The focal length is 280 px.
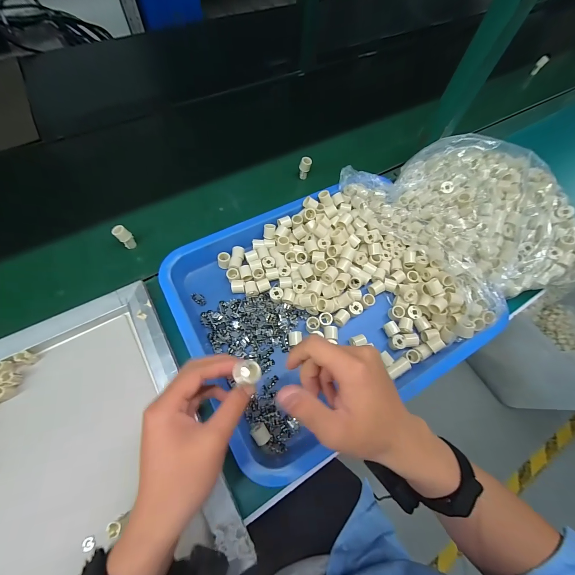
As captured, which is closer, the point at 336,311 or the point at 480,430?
the point at 336,311

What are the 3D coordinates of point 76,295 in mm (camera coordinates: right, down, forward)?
(-336, 13, 441)

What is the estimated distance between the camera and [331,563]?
0.395 metres

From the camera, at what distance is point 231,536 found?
292 mm

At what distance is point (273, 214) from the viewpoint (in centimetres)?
46.1

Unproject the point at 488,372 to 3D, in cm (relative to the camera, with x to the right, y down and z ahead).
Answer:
(80.5, 34.0, 110.8)

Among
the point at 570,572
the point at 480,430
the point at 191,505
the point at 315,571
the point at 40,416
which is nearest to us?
the point at 191,505

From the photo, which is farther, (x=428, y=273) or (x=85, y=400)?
(x=428, y=273)

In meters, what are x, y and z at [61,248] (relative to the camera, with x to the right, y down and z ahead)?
(-0.359, -0.063, 0.439)

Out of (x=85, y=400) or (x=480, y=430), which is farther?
(x=480, y=430)

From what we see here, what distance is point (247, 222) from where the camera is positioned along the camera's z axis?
1.491ft

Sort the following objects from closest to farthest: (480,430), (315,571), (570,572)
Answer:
1. (570,572)
2. (315,571)
3. (480,430)

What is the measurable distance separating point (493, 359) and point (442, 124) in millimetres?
978

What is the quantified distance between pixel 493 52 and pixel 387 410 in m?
0.512

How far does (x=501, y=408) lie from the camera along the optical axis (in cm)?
108.9

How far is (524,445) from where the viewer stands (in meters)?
1.042

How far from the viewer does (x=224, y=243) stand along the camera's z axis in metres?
0.443

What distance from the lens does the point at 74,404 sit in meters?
0.359

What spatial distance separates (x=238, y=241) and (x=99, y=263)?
238mm

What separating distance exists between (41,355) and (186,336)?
19.6 centimetres

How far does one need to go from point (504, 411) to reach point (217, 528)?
1.233 meters

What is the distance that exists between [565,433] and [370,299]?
1312 millimetres

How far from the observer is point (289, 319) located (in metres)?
0.407
